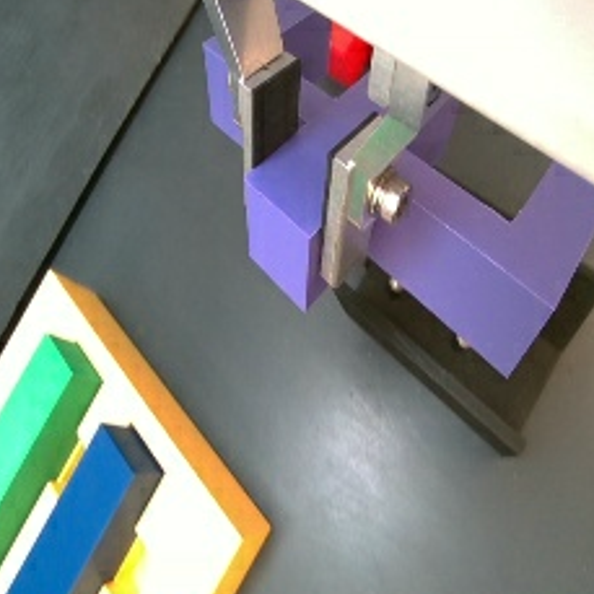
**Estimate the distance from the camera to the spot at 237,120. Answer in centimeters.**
16.0

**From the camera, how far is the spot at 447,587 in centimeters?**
24.3

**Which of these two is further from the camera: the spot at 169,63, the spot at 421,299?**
spot at 169,63

